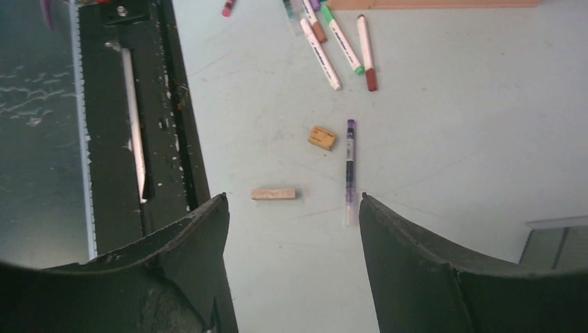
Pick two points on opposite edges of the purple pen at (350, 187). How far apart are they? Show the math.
Real span ≈ 13.9 cm
Endpoints: (350, 119), (351, 225)
Span in the image = sqrt((351 - 350)^2 + (225 - 119)^2) = 106 px
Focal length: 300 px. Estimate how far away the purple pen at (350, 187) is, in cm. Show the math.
Distance = focal length * real span / span in the image = 300 * 13.9 / 106 = 39.3 cm
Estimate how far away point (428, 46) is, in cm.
43.8
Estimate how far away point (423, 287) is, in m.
0.075
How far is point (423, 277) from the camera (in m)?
0.075
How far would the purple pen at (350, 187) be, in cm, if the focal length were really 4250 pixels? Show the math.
Distance = focal length * real span / span in the image = 4250 * 13.9 / 106 = 557.3 cm
